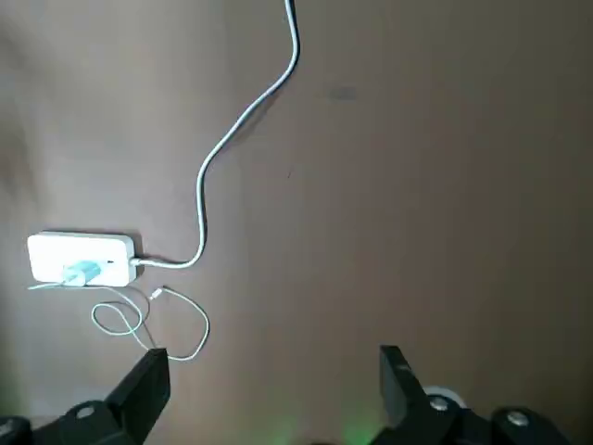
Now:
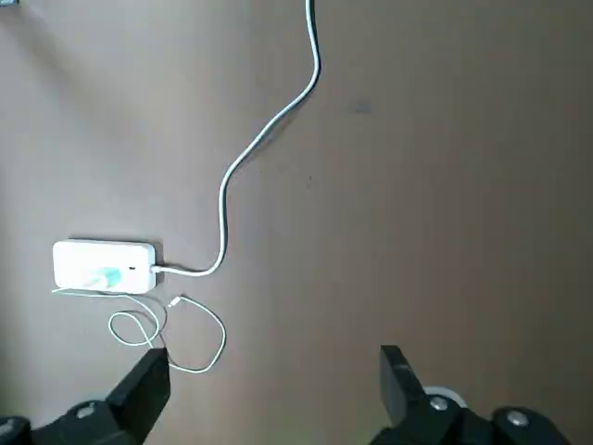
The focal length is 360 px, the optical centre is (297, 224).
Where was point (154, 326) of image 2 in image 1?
[137, 317]
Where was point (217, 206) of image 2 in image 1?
[195, 198]
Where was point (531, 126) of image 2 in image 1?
[519, 115]
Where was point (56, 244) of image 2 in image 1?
[31, 237]
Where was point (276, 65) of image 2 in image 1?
[252, 48]
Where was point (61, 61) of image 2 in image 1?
[17, 41]
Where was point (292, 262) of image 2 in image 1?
[273, 254]
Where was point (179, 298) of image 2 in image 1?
[160, 290]
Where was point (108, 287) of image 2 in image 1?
[87, 281]
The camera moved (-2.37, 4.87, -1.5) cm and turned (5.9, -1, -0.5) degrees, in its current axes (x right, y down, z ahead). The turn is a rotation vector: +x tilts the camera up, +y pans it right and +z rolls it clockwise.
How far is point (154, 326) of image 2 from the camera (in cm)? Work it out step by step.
Match in image 1: (137, 317)
Lens distortion: small
Without the rotation = (137, 317) rotated by (-5.9, 1, 0.5) degrees = (138, 355)
Parallax in y = 355 - 326 = 29 px
Pixels from centre = 355 - 224 = 131 px
Depth = (focal length * move down - pixels from centre * move ahead) / parallax = (360 * 4.87 - 131 * (-1.5)) / 29 = (1753.2 - (-196.5)) / 29 = 1949.7 / 29 = 67.2 cm
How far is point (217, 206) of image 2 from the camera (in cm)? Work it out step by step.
Match in image 1: (195, 198)
Lens distortion: small
Without the rotation = (195, 198) rotated by (-5.9, 1, 0.5) degrees = (202, 234)
Parallax in y = 234 - 206 = 28 px
Pixels from centre = 234 - 224 = 10 px
Depth = (focal length * move down - pixels from centre * move ahead) / parallax = (360 * 4.87 - 10 * (-1.5)) / 28 = (1753.2 - (-15)) / 28 = 1768.2 / 28 = 63.1 cm
